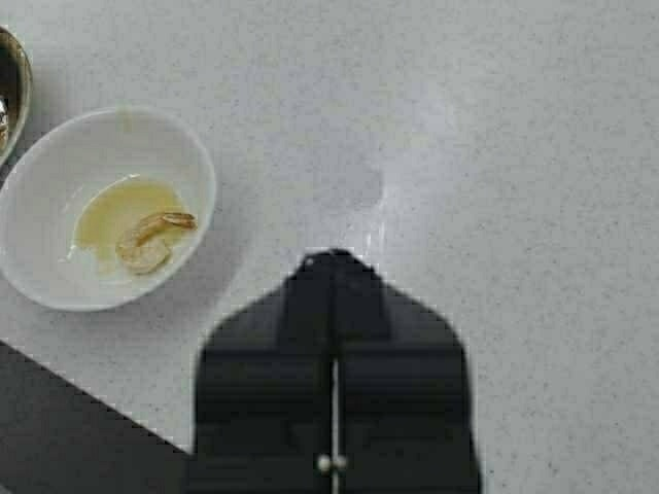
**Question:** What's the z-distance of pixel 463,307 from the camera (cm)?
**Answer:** 40.7 centimetres.

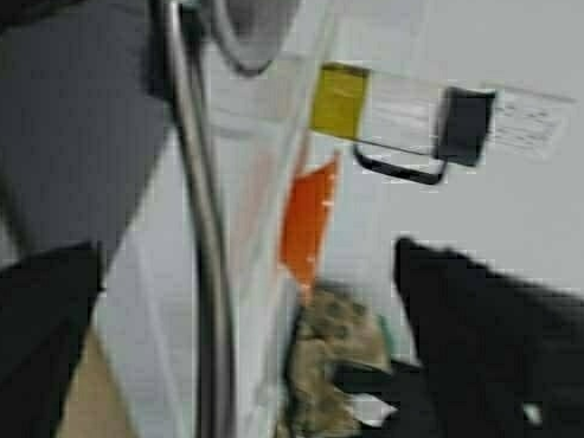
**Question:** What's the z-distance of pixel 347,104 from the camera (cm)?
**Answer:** 83.9 centimetres.

